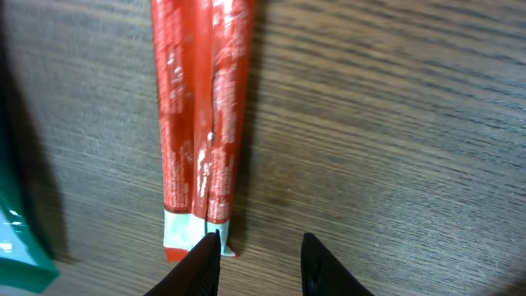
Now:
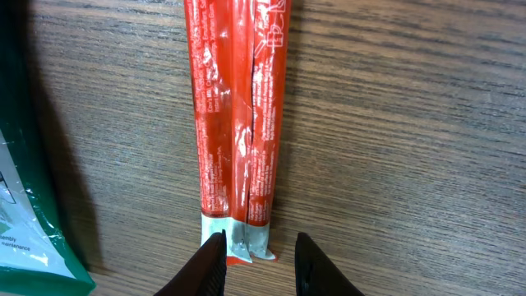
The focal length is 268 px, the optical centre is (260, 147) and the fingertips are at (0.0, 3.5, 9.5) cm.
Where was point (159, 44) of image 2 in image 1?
[128, 42]
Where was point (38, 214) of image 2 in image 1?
[1, 200]
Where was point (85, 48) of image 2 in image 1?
[54, 40]
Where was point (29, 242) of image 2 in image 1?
out of view
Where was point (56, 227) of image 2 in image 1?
[20, 214]
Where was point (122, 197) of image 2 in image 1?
[88, 188]
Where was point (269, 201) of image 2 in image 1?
[229, 200]
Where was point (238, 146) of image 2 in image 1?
[200, 147]
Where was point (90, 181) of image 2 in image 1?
[57, 170]
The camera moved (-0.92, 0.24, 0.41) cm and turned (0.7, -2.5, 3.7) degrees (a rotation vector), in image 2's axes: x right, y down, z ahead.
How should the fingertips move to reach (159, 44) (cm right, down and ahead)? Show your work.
In image 1: (128, 42)
Lens distortion: small
With the camera's turn undone = (128, 42) rotated by (-0.7, 2.5, -3.7) degrees = (137, 56)
Parallax in x = 137 - 159 = -22 px
Pixels from centre = 137 - 260 = -123 px
Depth = (focal length * move right - pixels from centre * move ahead) / parallax = (268 * (-0.92) - (-123) * 0.41) / (-22) = (-246.56 - (-50.43)) / (-22) = -196.13 / (-22) = 8.9 cm
Right of the camera = (x - centre x) * depth / focal length = (159 - 260) * 8.9 / 268 = -3.4 cm
Down from the camera = (y - centre y) * depth / focal length = (44 - 147) * 8.9 / 268 = -3.4 cm
From the fingertips = (right, down, depth) - fingertips = (-3.4, -3.4, 8.9) - (0.0, 3.5, 9.5) = (-3.4, -6.9, -0.6) cm
Between the fingers? no
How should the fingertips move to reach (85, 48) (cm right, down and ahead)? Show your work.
In image 1: (54, 40)
Lens distortion: small
With the camera's turn undone = (54, 40) rotated by (-0.7, 2.5, -3.7) degrees = (67, 60)
Parallax in x = 67 - 85 = -18 px
Pixels from centre = 67 - 260 = -193 px
Depth = (focal length * move right - pixels from centre * move ahead) / parallax = (268 * (-0.92) - (-193) * 0.41) / (-18) = (-246.56 - (-79.13)) / (-18) = -167.43 / (-18) = 9.3 cm
Right of the camera = (x - centre x) * depth / focal length = (85 - 260) * 9.3 / 268 = -6.1 cm
Down from the camera = (y - centre y) * depth / focal length = (48 - 147) * 9.3 / 268 = -3.4 cm
From the fingertips = (right, down, depth) - fingertips = (-6.1, -3.4, 9.3) - (0.0, 3.5, 9.5) = (-6.1, -6.9, -0.2) cm
Between the fingers? no
